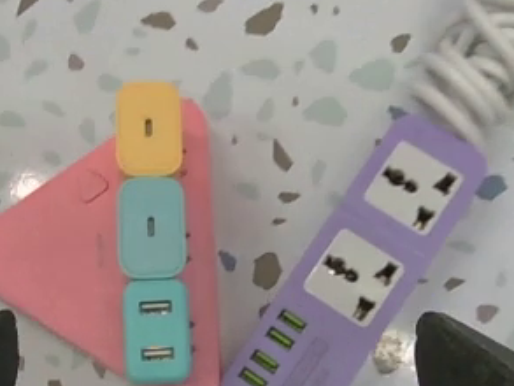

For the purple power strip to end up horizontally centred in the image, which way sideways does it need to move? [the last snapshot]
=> Left
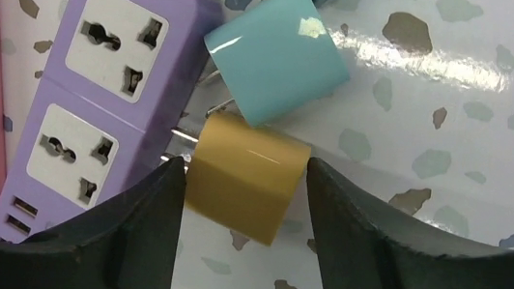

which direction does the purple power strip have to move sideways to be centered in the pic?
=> Right
